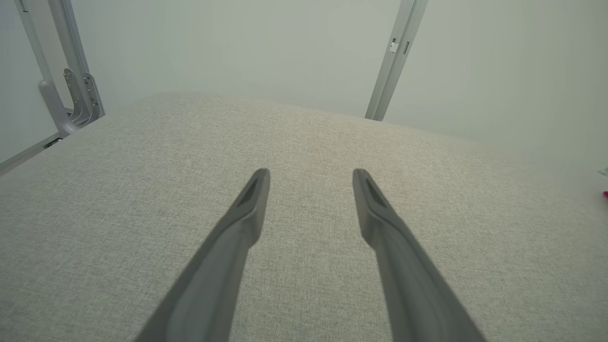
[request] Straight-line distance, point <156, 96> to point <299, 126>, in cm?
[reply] 29.2 centimeters
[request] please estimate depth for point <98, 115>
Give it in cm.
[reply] 80.6 centimeters
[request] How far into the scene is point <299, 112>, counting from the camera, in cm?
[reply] 44.1 centimeters
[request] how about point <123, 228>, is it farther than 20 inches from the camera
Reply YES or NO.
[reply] NO
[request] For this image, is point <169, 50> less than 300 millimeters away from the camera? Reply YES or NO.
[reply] NO
